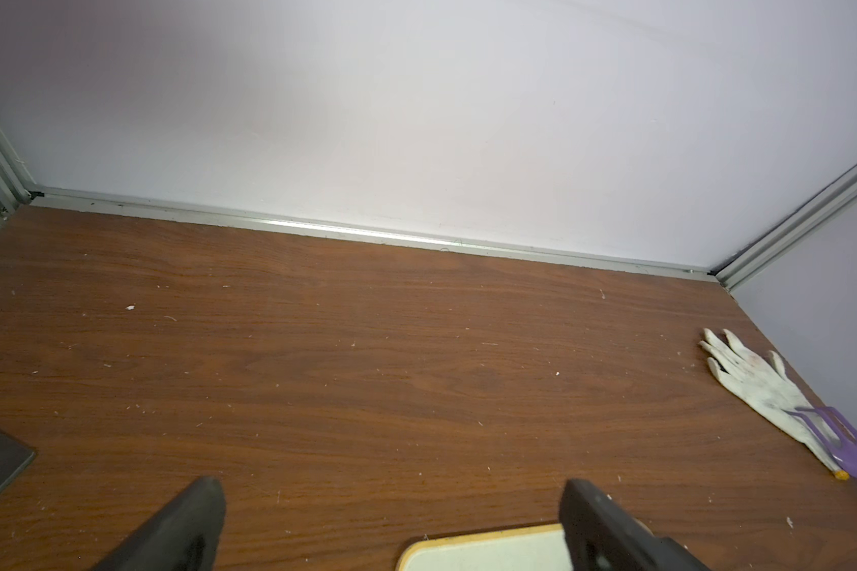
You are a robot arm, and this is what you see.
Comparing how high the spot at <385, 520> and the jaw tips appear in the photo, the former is lower.
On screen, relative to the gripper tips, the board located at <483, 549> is lower.
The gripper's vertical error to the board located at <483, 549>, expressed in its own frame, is 8.6 inches down.
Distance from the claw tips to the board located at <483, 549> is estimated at 9.9 inches.
